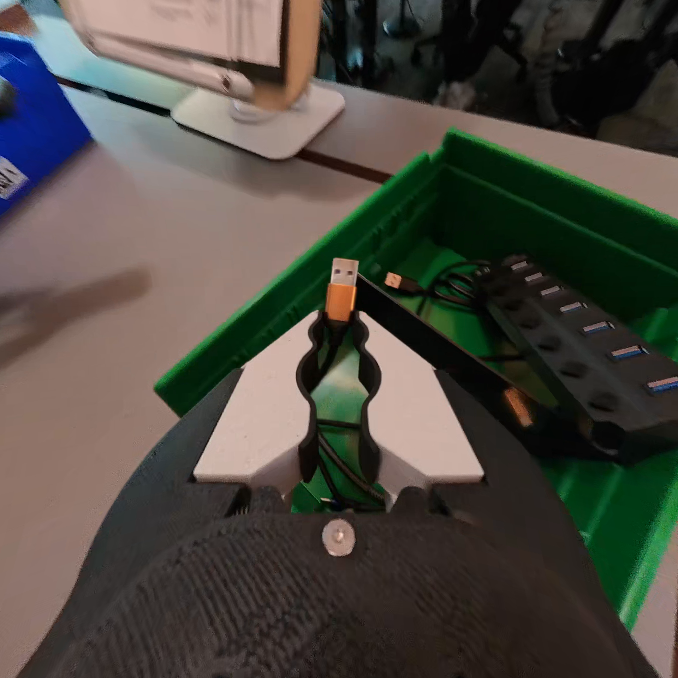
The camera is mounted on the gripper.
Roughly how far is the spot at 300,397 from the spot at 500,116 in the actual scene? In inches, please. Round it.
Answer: 81in
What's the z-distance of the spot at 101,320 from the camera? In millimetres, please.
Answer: 292mm
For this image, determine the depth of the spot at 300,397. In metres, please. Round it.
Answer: 0.08m
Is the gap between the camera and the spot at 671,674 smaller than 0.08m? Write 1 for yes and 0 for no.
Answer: 0
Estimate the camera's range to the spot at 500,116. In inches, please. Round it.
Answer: 59in
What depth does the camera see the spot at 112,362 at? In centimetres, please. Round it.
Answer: 27cm
